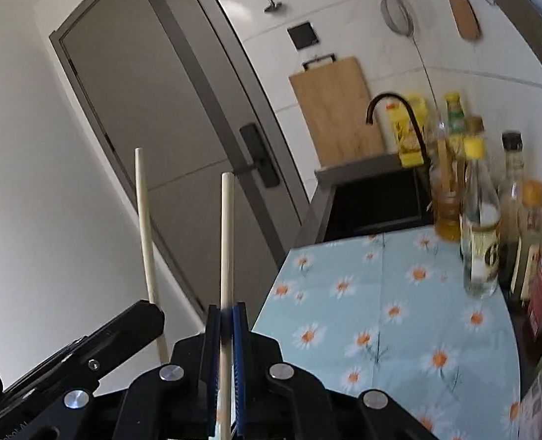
Looking at the spot at (271, 122) and the spot at (217, 284), the camera sits closer to the spot at (271, 122).
The image puts the spot at (117, 90) at a depth of 1.24 m.
Seen from the camera, of the spot at (167, 323) and the spot at (442, 272) the further one is the spot at (167, 323).
Relative to the camera, the spot at (354, 127) sits at a depth of 1.03 m.
The camera's distance to the spot at (250, 211) comes out to 1.38 m.
The spot at (167, 323) lies at a distance from the spot at (354, 127) of about 1.45 m.
